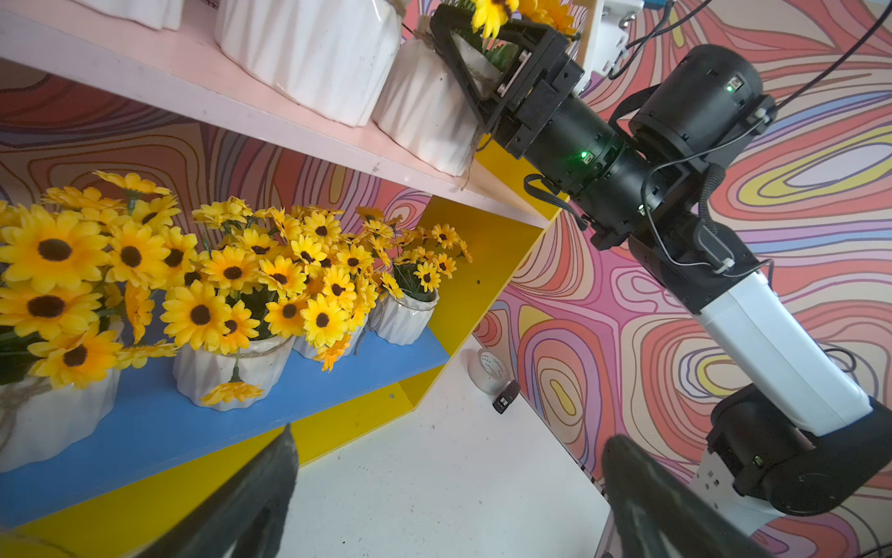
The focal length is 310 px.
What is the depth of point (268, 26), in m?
0.152
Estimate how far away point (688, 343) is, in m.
0.657
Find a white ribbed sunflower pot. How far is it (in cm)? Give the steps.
Pixel: (320, 49)
Edge pixels: (238, 63), (391, 63)
Span in pixels = 391 - 238 = 153 px
Actual span ~ 8.1 cm
Depth = focal length * actual span / span in pixels = 310 * 8.1 / 153 = 16.4 cm
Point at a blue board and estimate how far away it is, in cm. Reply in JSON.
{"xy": [156, 431], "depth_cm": 24.8}
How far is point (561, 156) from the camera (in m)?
0.240
